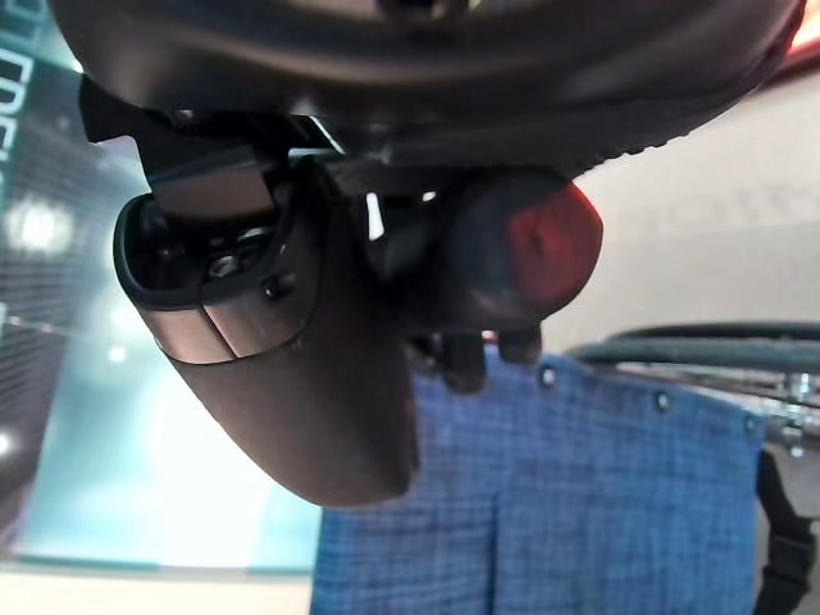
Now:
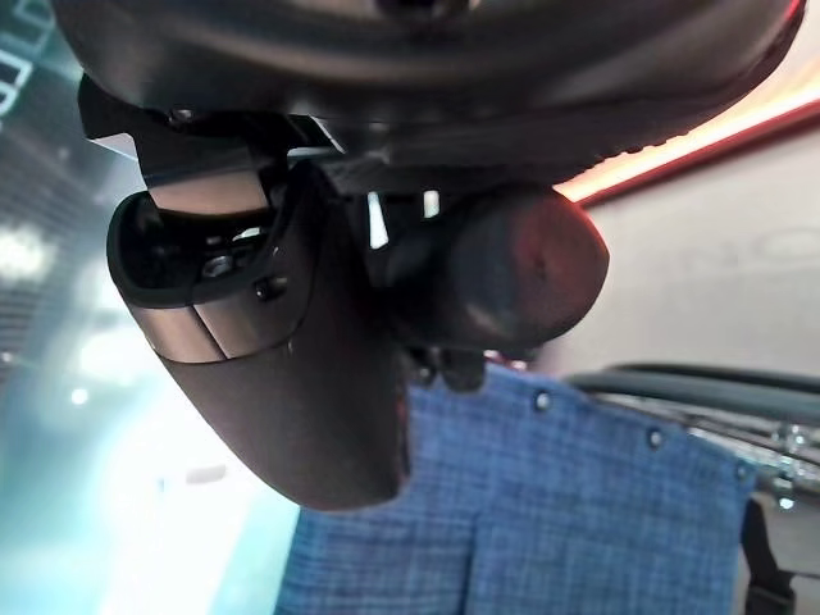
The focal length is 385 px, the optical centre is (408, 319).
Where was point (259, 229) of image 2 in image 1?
on the gripper
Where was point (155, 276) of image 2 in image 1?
on the gripper
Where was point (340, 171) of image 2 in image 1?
on the gripper
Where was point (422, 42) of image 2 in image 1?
on the gripper
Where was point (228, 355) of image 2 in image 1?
on the gripper
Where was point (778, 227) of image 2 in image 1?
[681, 202]
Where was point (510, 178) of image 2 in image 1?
on the gripper
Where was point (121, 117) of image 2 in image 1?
on the gripper
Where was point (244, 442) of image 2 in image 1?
on the gripper
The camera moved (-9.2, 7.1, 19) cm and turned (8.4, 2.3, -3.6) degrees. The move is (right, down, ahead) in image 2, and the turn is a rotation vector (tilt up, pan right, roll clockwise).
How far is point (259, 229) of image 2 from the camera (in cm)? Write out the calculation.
In image 1: it moves with the camera, so can't triangulate
Depth ≈ 6.1 cm
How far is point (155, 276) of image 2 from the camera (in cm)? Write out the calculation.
In image 1: it moves with the camera, so can't triangulate
Depth ≈ 5.8 cm
